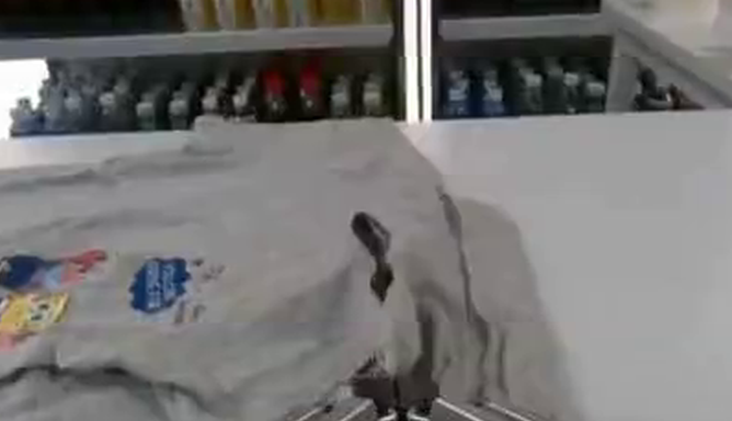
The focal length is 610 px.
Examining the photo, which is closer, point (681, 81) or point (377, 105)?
point (681, 81)

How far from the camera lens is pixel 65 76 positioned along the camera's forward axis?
1.567 m

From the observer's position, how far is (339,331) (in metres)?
0.304

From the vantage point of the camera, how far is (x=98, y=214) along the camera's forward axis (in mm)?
446

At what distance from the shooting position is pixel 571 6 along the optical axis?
1.238 m

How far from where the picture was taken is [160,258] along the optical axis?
1.275ft

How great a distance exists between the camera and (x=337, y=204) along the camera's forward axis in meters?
0.431

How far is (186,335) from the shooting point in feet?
1.027

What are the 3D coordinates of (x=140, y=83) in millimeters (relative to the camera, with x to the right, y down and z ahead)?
(-532, -296, 1479)

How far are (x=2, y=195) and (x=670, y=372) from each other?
1.621 ft

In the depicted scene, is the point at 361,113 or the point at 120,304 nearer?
the point at 120,304

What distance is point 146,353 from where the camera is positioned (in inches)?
11.87

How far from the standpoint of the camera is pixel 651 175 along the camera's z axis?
470 mm

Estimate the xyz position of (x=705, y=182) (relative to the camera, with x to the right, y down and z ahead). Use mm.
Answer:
(258, -20, 457)

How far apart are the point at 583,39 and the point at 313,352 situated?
132.0 cm

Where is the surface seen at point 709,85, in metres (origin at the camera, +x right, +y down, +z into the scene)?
(0.421, -0.152, 0.747)

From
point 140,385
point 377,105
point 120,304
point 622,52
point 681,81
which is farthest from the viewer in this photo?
point 377,105

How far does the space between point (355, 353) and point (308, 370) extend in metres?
0.024

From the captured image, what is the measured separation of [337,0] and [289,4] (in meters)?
0.096

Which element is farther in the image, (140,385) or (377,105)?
(377,105)

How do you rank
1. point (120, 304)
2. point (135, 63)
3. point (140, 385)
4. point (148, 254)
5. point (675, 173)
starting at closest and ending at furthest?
point (140, 385)
point (120, 304)
point (148, 254)
point (675, 173)
point (135, 63)

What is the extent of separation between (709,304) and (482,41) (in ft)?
3.959

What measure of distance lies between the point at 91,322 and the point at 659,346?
0.301 metres
